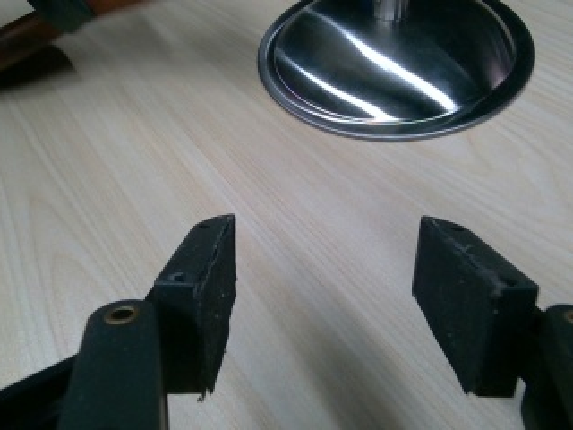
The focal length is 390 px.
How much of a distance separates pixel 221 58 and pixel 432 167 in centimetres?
14.1

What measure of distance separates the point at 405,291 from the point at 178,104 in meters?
0.152

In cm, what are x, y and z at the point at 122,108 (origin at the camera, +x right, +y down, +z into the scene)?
(-9.1, -5.9, 21.7)

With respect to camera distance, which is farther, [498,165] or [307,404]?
[498,165]

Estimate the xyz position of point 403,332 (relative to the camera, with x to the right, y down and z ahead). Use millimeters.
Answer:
(40, 40, 131)

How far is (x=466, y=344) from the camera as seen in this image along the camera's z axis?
0.074m

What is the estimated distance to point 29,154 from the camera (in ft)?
0.673

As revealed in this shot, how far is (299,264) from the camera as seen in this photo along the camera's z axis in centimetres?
15.0

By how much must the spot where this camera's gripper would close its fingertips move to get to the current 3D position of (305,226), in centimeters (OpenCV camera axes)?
(-0.1, -0.2, 4.7)

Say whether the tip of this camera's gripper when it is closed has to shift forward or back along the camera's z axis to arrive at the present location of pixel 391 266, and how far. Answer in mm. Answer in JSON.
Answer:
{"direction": "forward", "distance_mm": 33}

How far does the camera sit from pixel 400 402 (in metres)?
0.120

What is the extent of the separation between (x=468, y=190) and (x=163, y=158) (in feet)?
0.457

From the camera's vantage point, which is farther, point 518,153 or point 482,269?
point 518,153

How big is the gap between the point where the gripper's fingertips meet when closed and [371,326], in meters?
0.043

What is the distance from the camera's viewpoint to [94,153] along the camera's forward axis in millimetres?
199

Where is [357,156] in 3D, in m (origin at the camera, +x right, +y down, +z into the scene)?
(0.032, -0.026, 0.177)

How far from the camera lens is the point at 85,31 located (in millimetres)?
270

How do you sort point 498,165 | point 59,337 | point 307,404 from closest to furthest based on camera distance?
1. point 307,404
2. point 59,337
3. point 498,165

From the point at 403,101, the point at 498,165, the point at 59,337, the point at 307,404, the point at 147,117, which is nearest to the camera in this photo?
the point at 307,404

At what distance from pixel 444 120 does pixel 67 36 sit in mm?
256

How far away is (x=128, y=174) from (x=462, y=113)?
0.161 metres

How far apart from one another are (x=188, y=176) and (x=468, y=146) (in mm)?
127

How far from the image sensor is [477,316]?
70 millimetres

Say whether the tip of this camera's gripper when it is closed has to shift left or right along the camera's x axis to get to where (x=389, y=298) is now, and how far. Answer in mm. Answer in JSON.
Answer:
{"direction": "right", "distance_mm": 27}

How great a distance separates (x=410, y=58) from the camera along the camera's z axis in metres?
0.195

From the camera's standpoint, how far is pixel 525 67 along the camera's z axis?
0.634 feet

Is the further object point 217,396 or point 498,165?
point 498,165
